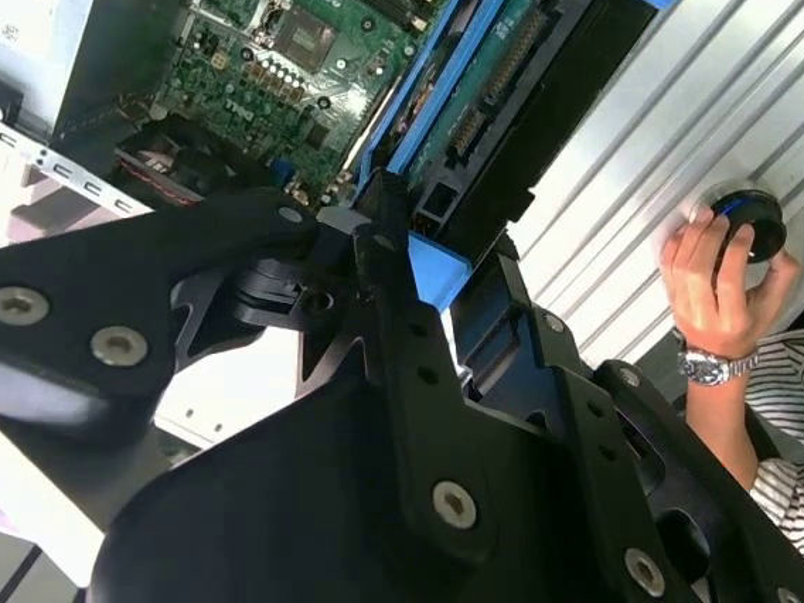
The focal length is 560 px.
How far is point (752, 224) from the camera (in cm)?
46.5
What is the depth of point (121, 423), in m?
0.064
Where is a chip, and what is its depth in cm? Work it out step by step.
Location: (306, 37)
Edge pixels: (280, 27), (328, 52)
Span in the image = √((328 - 280)² + (52 - 27)²) = 54 px
True span ≈ 4.3 cm
Depth = focal length × true span / span in the image = 560 × 4.3 / 54 = 44.6 cm
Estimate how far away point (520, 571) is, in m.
0.065
